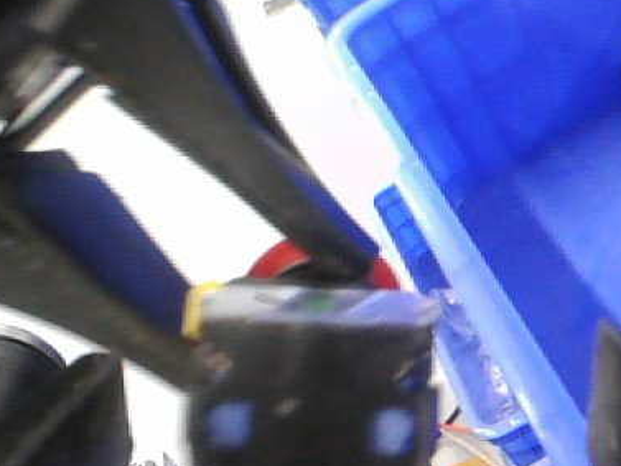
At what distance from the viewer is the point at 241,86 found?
15.7cm

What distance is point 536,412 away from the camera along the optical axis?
25.3cm

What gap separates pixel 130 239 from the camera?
16.9cm

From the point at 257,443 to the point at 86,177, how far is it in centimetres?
8.7

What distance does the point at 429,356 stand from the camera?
0.110 m

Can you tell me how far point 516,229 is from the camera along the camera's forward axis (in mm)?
505

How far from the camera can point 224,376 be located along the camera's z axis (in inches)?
4.39

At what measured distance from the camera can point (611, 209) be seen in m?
0.481

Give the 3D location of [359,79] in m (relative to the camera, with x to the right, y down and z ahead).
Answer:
(0.025, -0.078, 0.410)

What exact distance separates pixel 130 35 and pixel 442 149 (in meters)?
0.395

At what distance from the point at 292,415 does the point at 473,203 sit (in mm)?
441

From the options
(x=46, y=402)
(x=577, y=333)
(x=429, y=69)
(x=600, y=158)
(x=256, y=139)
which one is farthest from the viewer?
(x=600, y=158)

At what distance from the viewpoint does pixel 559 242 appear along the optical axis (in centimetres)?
48.5

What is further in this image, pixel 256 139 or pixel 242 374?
pixel 256 139

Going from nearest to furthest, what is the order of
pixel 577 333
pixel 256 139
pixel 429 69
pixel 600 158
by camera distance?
pixel 256 139, pixel 577 333, pixel 429 69, pixel 600 158

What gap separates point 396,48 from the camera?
0.461m

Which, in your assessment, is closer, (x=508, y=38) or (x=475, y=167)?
(x=508, y=38)

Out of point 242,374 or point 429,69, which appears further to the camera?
point 429,69

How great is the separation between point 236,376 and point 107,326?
0.045 m

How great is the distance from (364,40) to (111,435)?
373mm

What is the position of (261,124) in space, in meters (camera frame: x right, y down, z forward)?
(-0.010, -0.021, 0.157)

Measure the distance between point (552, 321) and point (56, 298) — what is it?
0.359 metres

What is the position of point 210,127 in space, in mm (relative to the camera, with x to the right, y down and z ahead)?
(-17, -18, 141)
